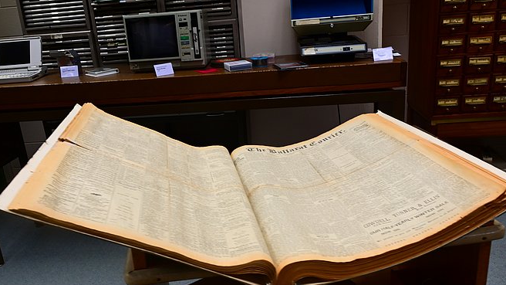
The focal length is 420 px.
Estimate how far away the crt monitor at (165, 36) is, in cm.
190.8
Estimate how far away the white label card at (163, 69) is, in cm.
182.0
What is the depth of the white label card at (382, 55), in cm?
172.5
